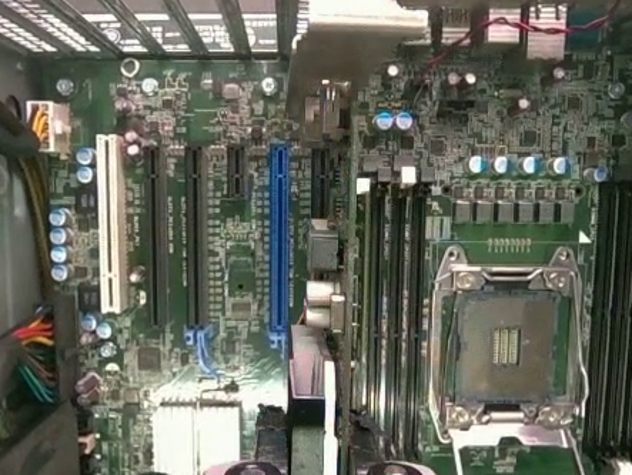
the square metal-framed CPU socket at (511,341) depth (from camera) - 29.0 cm
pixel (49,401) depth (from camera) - 25.6 cm
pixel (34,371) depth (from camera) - 24.3 cm
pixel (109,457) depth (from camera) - 28.5 cm
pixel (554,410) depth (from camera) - 29.0 cm
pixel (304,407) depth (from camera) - 12.8 cm
